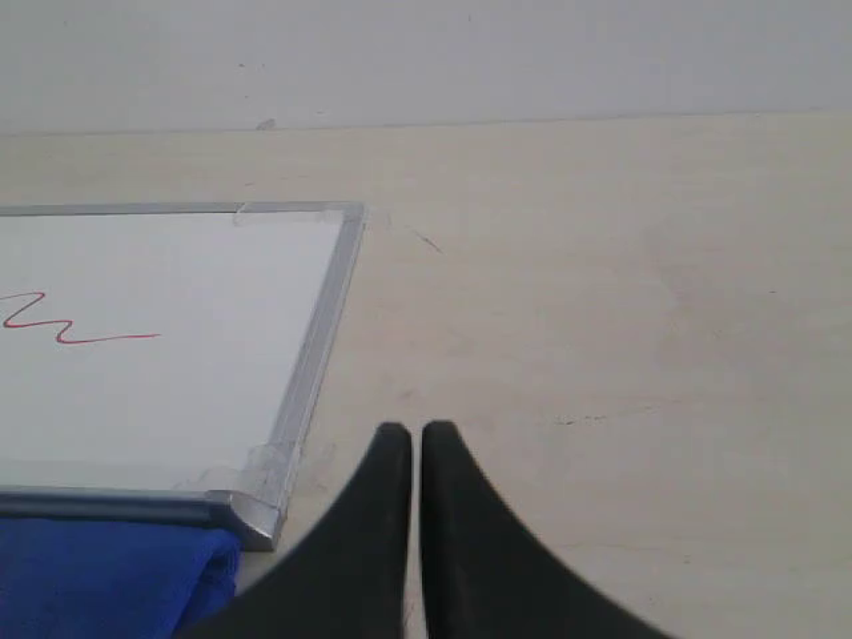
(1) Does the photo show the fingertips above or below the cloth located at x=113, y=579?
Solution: Above
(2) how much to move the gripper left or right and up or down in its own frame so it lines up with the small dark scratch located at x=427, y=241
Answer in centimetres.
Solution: Right 0.8 centimetres, down 6.4 centimetres
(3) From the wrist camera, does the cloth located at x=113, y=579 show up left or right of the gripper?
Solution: Left
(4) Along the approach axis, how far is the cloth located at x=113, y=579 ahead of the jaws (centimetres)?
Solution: About 10.0 centimetres
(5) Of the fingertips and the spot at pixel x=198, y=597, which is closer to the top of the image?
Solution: The fingertips
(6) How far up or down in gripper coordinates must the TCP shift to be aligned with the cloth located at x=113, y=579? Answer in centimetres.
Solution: Down 12.0 centimetres
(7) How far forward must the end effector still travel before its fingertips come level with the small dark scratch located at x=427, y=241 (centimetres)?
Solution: About 37.5 centimetres
